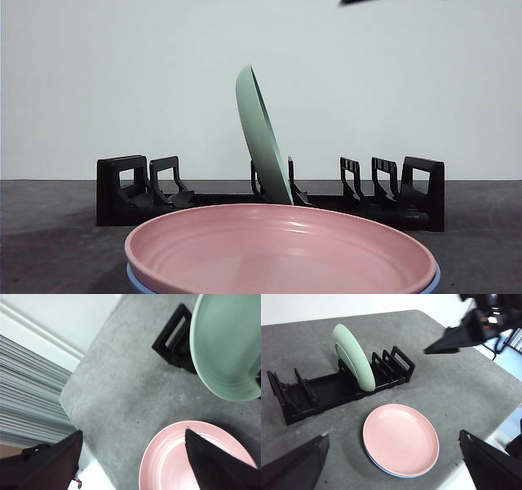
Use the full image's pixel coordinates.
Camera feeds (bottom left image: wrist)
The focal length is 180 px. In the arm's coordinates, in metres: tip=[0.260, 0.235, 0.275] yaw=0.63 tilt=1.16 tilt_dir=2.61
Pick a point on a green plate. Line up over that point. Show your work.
Green plate: at (228, 347)
Where the gripper would land: (244, 485)
Offset right in the image ~ 0.061 m (measured in the arm's xy plane; from this camera angle, the point appears left of the landing spot)
Offset up in the image ~ 0.158 m
Image right, in the arm's axes = (cos(yaw), sin(yaw)) = (cos(0.63), sin(0.63)) = (0.808, 0.589)
Image up, in the arm's axes = (-sin(yaw), cos(yaw)) = (-0.589, 0.808)
Move = offset right * image right + offset up * image up = 0.061 * (0.808, 0.589) + 0.158 * (-0.589, 0.808) = (-0.044, 0.164) m
Target = tip + move = (0.260, 0.235) + (-0.044, 0.164) = (0.216, 0.399) m
Distance to move = sqrt((-0.044)**2 + 0.164**2) = 0.170 m
Already lined up (within 0.02 m)? 0.170 >= 0.02, so no
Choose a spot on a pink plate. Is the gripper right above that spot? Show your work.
Pink plate: at (174, 465)
Where the gripper would land: (244, 485)
Offset right in the image ~ -0.106 m
Offset up in the image ~ 0.044 m
Image right, in the arm's axes = (cos(yaw), sin(yaw)) = (cos(0.63), sin(0.63)) = (0.808, 0.589)
Image up, in the arm's axes = (-sin(yaw), cos(yaw)) = (-0.589, 0.808)
Move = offset right * image right + offset up * image up = -0.106 * (0.808, 0.589) + 0.044 * (-0.589, 0.808) = (-0.112, -0.027) m
Target = tip + move = (0.260, 0.235) + (-0.112, -0.027) = (0.148, 0.208) m
Distance to move = sqrt((-0.112)**2 + (-0.027)**2) = 0.115 m
Lined up (within 0.02 m)? 0.115 >= 0.02, so no
